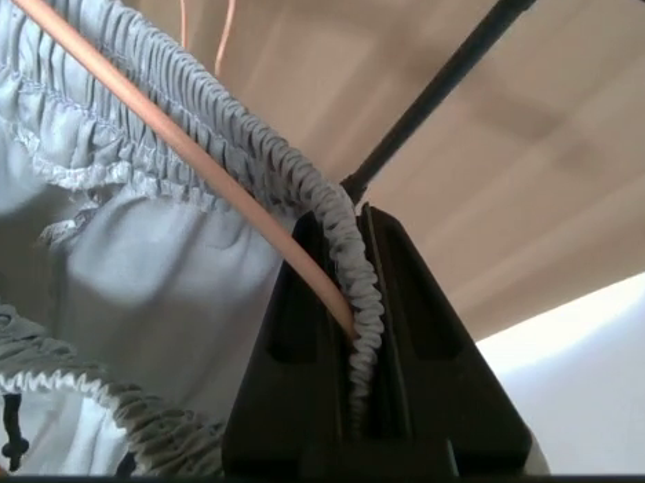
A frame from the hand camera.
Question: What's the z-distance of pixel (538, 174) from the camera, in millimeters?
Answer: 777 millimeters

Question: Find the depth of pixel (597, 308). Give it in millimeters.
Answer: 970 millimeters

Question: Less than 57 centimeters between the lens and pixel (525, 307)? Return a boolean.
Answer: false

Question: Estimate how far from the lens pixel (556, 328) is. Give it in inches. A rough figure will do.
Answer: 41 inches

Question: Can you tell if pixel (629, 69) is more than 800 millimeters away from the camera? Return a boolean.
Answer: false

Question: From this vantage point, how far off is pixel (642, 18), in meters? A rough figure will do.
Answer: 0.54 meters

